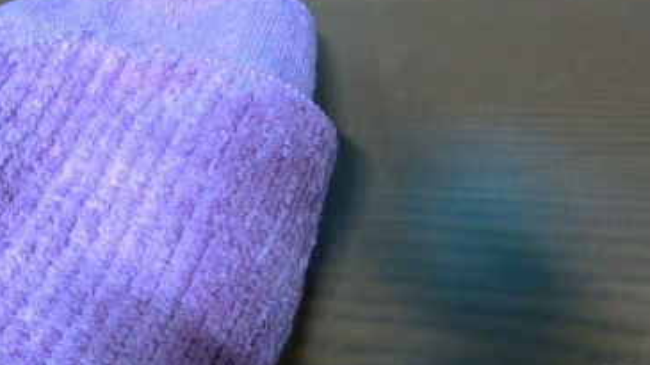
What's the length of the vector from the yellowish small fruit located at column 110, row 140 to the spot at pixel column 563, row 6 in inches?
No yellowish small fruit in view, so I can't say.

How much distance separates the camera from the folded purple cloth located at column 43, row 230 in inches?
6.2 inches

